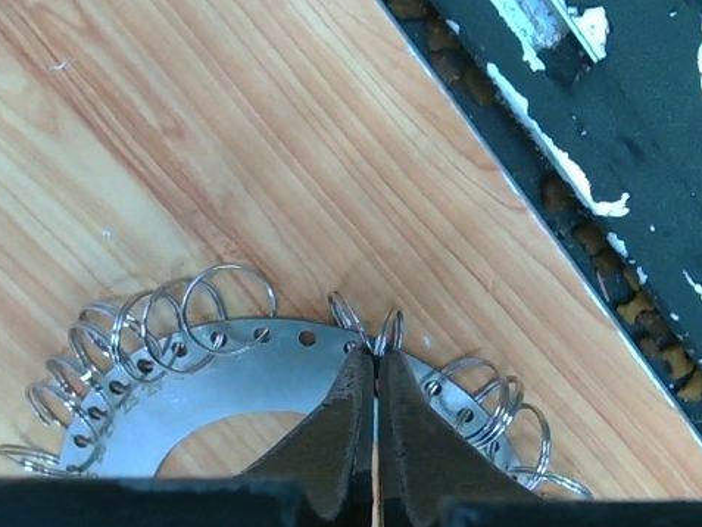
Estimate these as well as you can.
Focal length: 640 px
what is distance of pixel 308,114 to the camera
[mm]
143
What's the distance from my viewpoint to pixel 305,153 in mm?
146
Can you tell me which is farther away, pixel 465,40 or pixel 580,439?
pixel 580,439
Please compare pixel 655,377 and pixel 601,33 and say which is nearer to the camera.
pixel 601,33
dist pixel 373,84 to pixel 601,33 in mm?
48
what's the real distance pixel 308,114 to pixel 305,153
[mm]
9
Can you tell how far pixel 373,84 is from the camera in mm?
139
